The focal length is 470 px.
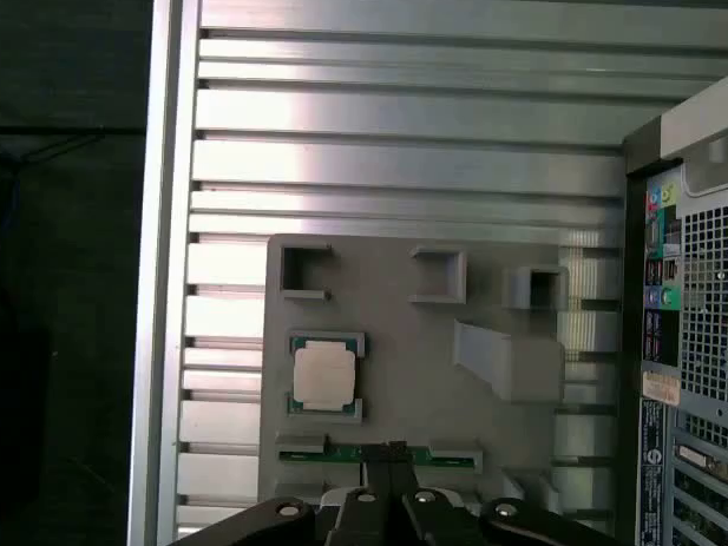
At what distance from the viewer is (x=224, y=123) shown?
36.0cm

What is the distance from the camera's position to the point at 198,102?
36.1cm

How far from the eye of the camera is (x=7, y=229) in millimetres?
1203

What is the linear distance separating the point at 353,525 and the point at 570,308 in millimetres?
310

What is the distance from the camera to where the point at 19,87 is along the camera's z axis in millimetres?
1224

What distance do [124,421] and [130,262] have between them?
0.409 m

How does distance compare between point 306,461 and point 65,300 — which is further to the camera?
point 65,300

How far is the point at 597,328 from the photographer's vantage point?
35.6 cm

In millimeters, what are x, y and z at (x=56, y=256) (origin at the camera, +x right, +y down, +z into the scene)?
(-806, -44, 1204)

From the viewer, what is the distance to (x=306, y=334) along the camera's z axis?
334mm

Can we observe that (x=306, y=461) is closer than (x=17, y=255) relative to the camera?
Yes

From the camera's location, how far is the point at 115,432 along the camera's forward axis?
1.176 m

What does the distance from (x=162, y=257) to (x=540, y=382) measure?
0.929 ft

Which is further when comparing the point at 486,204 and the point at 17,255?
the point at 17,255

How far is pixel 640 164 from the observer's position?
32.9cm

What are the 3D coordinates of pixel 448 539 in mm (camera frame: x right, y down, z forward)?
(16, 51, 88)

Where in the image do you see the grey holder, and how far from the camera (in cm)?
(419, 347), 34.7 cm

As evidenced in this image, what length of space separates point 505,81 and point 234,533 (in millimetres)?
364

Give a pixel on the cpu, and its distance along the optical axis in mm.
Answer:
(326, 377), 330 mm
